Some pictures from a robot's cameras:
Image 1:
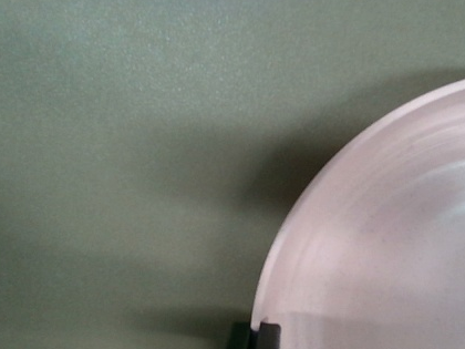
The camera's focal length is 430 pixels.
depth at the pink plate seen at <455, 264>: 16 centimetres
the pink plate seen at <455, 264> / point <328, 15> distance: 11 centimetres
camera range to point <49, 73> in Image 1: 17 centimetres
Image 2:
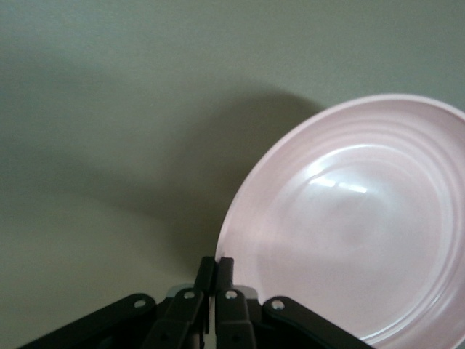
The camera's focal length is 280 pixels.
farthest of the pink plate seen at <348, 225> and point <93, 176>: Point <93, 176>
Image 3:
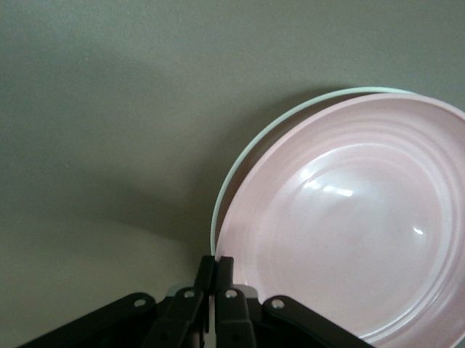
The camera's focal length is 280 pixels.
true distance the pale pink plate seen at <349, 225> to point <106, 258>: 18 centimetres
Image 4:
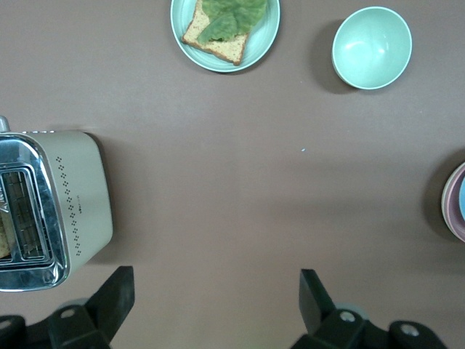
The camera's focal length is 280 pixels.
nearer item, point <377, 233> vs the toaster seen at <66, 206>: The toaster seen at <66, 206>
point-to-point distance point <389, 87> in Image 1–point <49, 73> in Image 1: 13 centimetres
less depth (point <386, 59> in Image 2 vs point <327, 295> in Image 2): Point <327, 295> in Image 2
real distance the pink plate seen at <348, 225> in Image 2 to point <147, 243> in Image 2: 18 centimetres
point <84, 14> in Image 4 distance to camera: 54 centimetres
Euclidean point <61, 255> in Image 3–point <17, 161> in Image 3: 7 centimetres
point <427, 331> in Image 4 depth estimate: 10 centimetres
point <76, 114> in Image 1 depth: 17 centimetres
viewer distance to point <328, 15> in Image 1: 15 centimetres
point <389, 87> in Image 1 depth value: 16 centimetres
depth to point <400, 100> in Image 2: 15 centimetres
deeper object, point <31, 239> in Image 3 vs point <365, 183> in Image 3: Point <31, 239> in Image 3
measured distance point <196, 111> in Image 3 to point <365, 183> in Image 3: 12 centimetres
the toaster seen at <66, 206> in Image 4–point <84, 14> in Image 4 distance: 37 centimetres
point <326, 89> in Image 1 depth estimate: 16 centimetres
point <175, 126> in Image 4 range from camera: 57 centimetres
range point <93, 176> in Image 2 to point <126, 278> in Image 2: 11 centimetres
